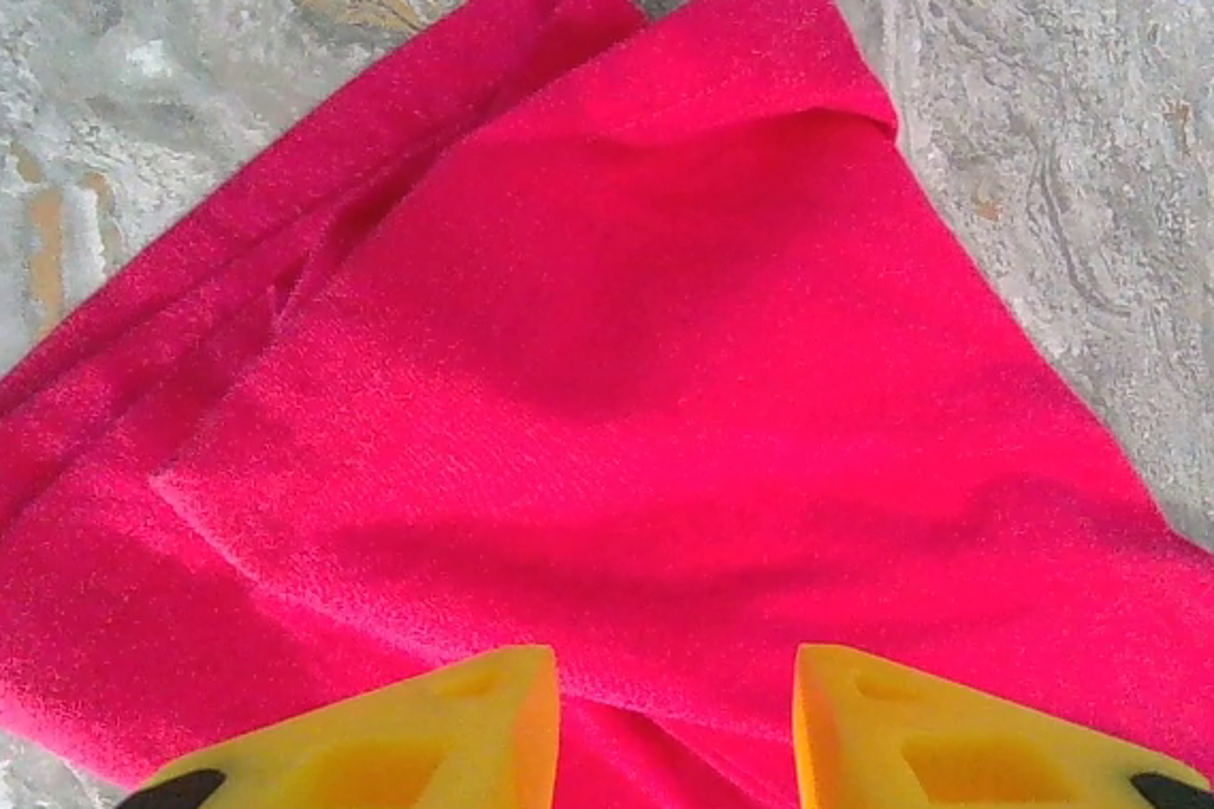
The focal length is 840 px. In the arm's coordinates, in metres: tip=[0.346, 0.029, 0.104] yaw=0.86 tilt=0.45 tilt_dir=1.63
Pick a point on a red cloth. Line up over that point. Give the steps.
Red cloth: at (594, 344)
Spot straight below the gripper: (566, 533)
Gap right in the image ~ 0.006 m
Gap up in the image ~ 0.033 m
Image right, in the arm's axes = (cos(yaw), sin(yaw)) = (cos(0.86), sin(0.86)) = (0.652, 0.758)
Image up, in the arm's axes = (-sin(yaw), cos(yaw)) = (-0.758, 0.652)
Move = gap right * image right + gap up * image up = 0.006 * (0.652, 0.758) + 0.033 * (-0.758, 0.652) = (-0.021, 0.026) m
New position = tip + move = (0.346, 0.029) + (-0.021, 0.026) = (0.325, 0.055) m
Distance to move = sqrt((-0.021)**2 + 0.026**2) = 0.033 m
Lined up before moving (within 0.02 m)? 0.033 >= 0.02, so no
